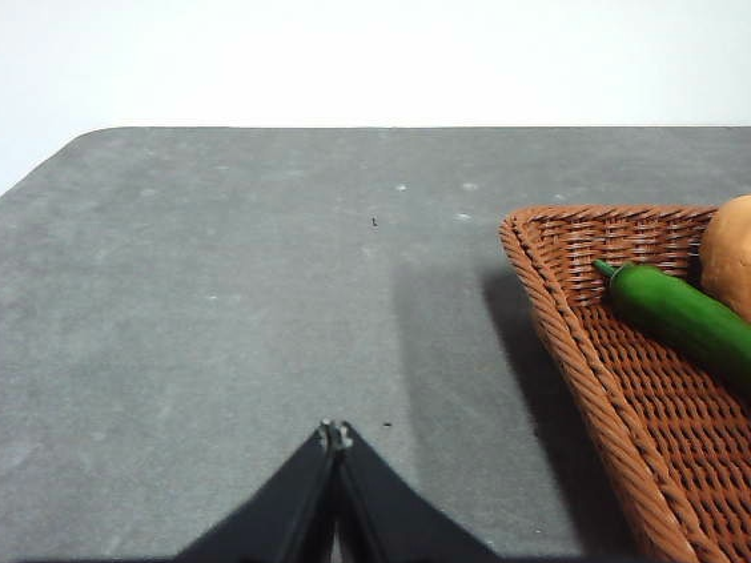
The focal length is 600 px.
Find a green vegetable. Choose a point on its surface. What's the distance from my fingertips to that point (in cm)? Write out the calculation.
Where the fingertips would meet: pixel (339, 465), depth ~ 12.3 cm
Green vegetable: pixel (658, 302), depth ~ 32.8 cm
Forward = object depth - fingertip depth = 32.8 - 12.3 = 20.5 cm
Right of the fingertips ~ 17.4 cm
Down from the fingertips ~ -3.9 cm
Distance = sqrt(forward**2 + right**2 + down**2) = sqrt(20.5**2 + 17.4**2 + (-3.9)**2) = 27.2 cm
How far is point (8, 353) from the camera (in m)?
0.35
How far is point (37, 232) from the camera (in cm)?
48.2
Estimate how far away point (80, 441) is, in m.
0.29
